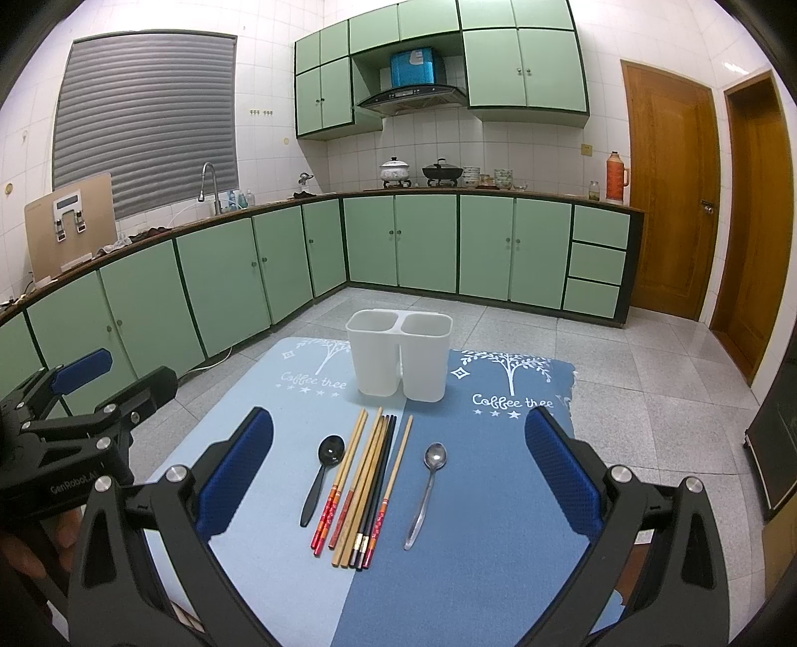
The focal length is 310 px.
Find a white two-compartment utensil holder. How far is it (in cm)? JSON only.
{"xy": [394, 344], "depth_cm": 43.8}
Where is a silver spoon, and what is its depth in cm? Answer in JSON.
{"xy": [436, 452], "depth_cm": 37.0}
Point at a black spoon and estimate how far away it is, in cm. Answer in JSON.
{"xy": [330, 450], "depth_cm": 37.2}
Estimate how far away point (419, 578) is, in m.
0.222
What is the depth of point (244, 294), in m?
1.606
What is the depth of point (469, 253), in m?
1.969
